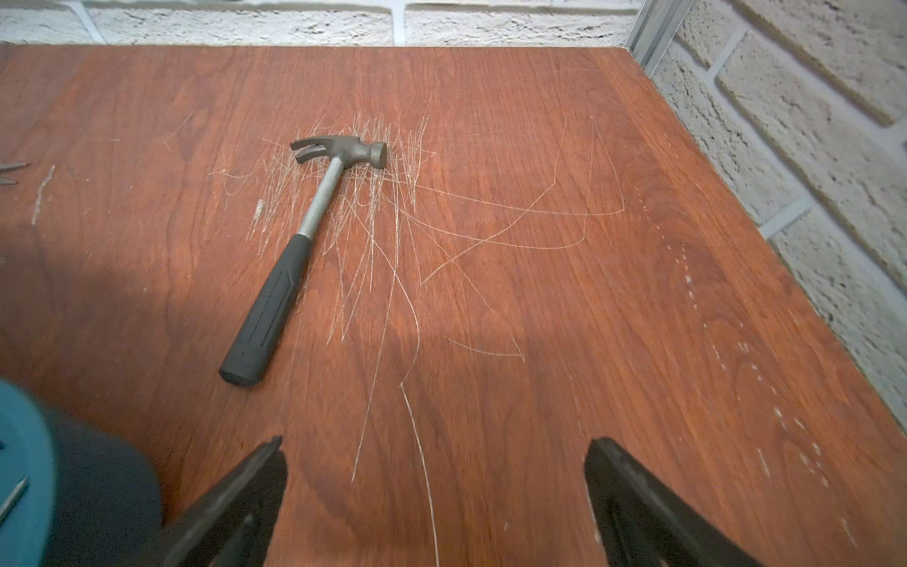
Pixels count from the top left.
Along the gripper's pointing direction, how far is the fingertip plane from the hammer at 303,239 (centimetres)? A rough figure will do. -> 10
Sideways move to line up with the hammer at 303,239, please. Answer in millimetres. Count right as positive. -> -78
